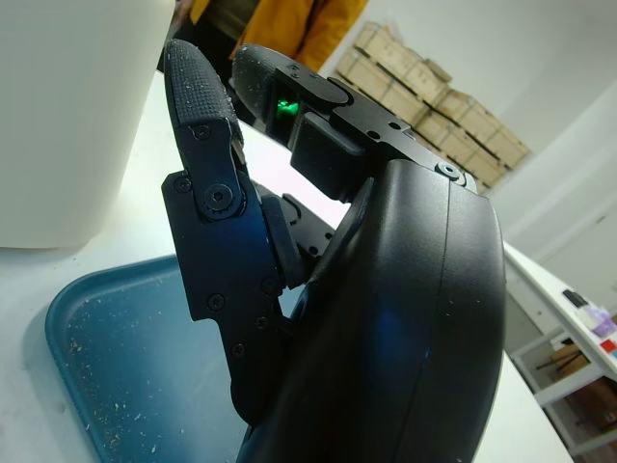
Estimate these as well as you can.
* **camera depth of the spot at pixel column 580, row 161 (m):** 3.13
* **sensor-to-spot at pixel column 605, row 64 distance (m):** 2.86
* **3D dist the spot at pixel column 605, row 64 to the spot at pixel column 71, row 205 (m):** 4.62
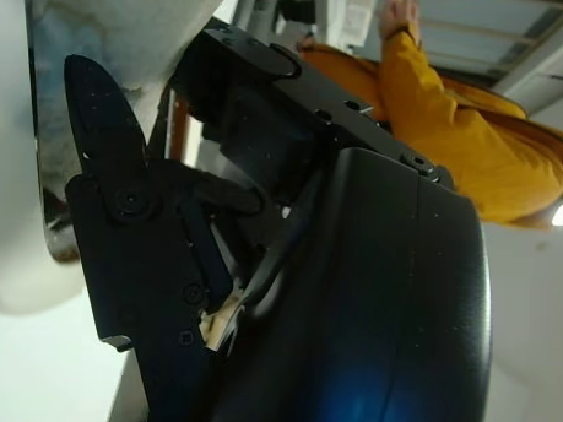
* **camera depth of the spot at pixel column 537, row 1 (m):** 3.79
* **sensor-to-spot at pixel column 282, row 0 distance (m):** 2.87
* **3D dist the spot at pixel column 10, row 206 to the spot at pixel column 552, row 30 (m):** 5.08
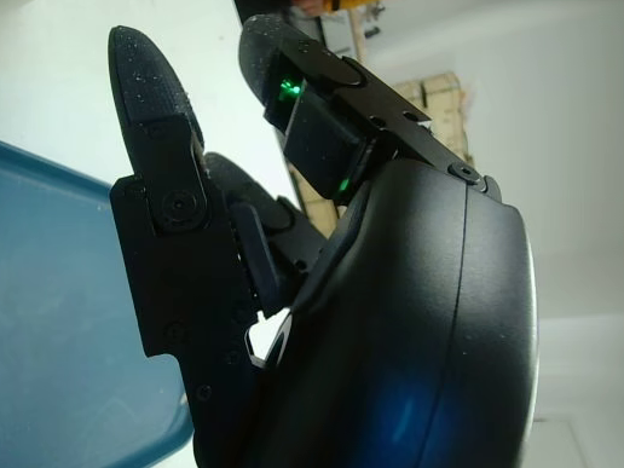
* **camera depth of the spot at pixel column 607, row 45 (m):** 3.24
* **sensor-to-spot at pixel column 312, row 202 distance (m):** 3.64
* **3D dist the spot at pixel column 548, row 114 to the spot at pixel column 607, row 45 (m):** 0.66
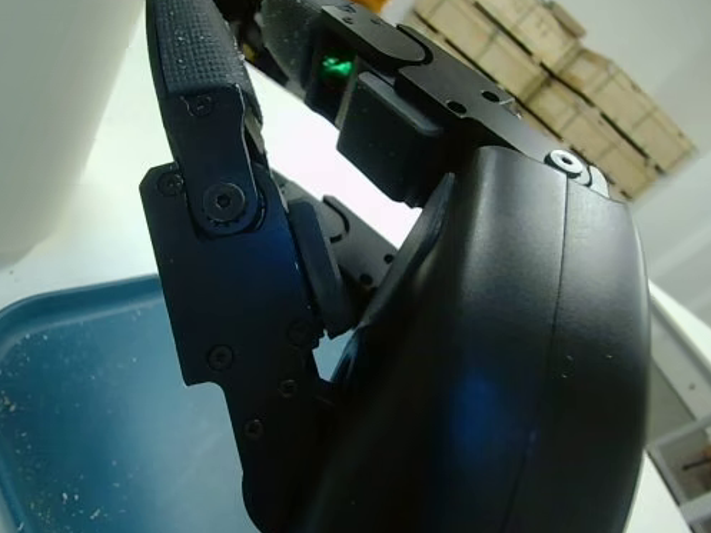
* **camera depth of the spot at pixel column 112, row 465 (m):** 0.16
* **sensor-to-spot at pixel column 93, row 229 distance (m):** 0.22
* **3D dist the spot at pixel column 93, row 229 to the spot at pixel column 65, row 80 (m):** 0.11
